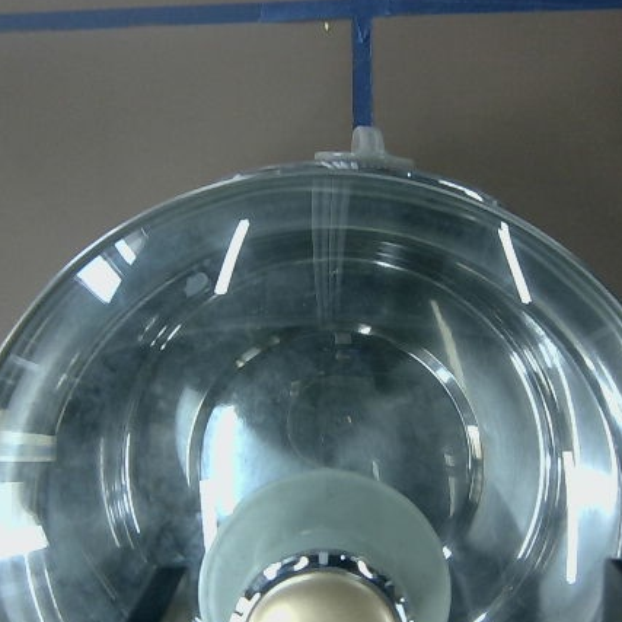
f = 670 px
- Does the extended centerline of the gripper come within 35 mm of the lid at (353, 315)?
- no
- How far forward must the end effector still travel before its fingertips come level with the lid at (353, 315)? Give it in millimeters. Reply in plain English.
- Moving straight along its axis, the tool tip reaches the level of the lid at (353, 315) after 138 mm.
